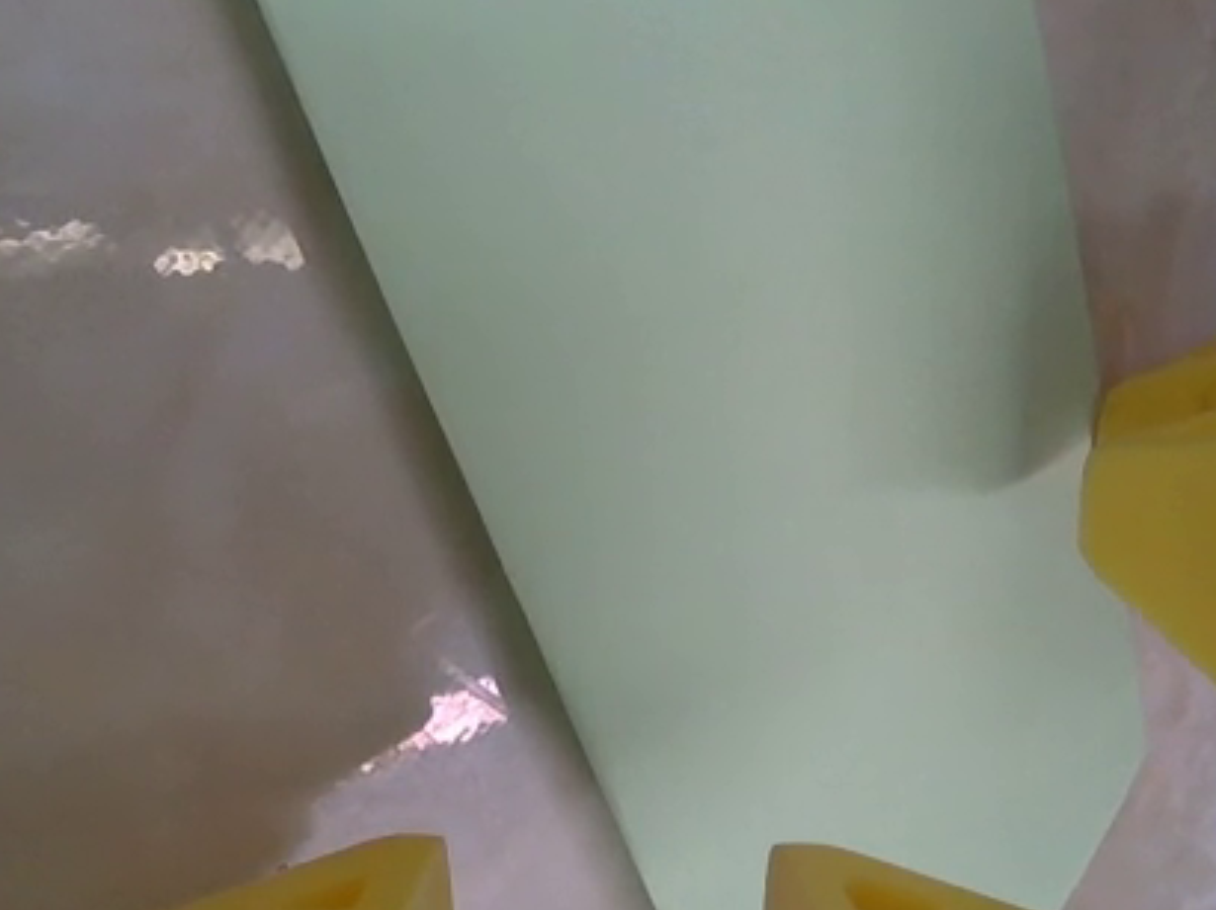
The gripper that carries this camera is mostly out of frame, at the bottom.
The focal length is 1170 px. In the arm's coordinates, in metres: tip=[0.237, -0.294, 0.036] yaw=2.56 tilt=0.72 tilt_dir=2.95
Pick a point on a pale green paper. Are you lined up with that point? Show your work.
Pale green paper: pixel (656, 37)
Where the gripper would land, going straight down: (463, 794)
Error right in the picture ≈ 0.022 m
Error up in the picture ≈ 0.070 m
Picture right, in the arm's axes = (cos(yaw), sin(yaw)) = (cos(2.56), sin(2.56)) = (-0.836, 0.549)
Picture up, in the arm's axes = (-sin(yaw), cos(yaw)) = (-0.549, -0.836)
Move = error right × picture right + error up × picture up = 0.022 × (-0.836, 0.549) + 0.070 × (-0.549, -0.836) = (-0.057, -0.046) m
Target = tip + move = (0.237, -0.294) + (-0.057, -0.046) = (0.180, -0.340) m
Length of the move = √((-0.057)² + (-0.046)²) = 0.073 m
Lined up (within 0.02 m)? 0.073 ≥ 0.02, so no
